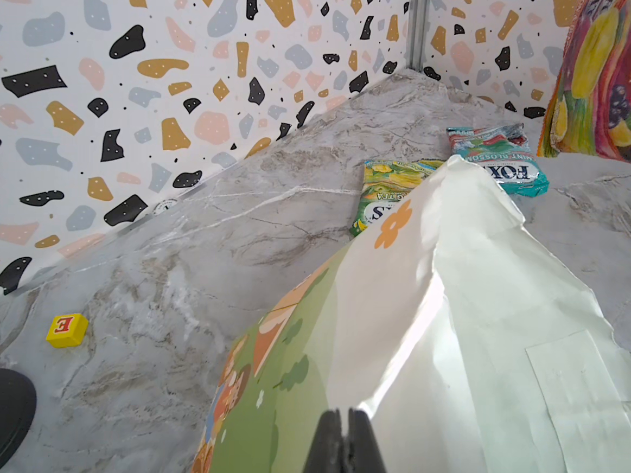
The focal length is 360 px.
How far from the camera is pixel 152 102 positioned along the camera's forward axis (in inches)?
20.53

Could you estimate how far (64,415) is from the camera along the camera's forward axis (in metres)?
0.395

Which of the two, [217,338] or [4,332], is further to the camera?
[4,332]

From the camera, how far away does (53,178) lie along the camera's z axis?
0.493m

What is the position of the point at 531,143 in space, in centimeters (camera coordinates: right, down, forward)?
(37.1, -14.8, 58.4)

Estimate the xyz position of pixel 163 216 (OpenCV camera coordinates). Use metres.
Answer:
(-0.222, -0.029, 0.564)

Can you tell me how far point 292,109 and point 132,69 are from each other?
27.7 cm

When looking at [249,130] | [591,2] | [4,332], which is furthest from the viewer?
[249,130]

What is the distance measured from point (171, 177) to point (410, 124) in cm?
41.9

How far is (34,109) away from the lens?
1.459 ft

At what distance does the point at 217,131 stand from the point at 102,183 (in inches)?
7.07

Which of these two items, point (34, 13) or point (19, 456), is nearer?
point (19, 456)

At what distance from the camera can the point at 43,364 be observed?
1.423 ft

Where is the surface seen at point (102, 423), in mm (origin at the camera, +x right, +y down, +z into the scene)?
(-207, 172, 384)

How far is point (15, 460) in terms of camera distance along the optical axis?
373 mm

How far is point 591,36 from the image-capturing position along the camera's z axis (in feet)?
0.755

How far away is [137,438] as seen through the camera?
1.217ft

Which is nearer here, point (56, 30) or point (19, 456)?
point (19, 456)

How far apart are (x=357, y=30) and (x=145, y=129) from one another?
0.423 meters

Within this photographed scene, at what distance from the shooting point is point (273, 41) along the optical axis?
0.589 m

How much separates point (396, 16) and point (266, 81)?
13.04 inches

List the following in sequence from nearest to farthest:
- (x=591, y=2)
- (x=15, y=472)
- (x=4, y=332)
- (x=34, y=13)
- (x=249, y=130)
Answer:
1. (x=591, y=2)
2. (x=15, y=472)
3. (x=34, y=13)
4. (x=4, y=332)
5. (x=249, y=130)

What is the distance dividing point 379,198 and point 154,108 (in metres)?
0.336
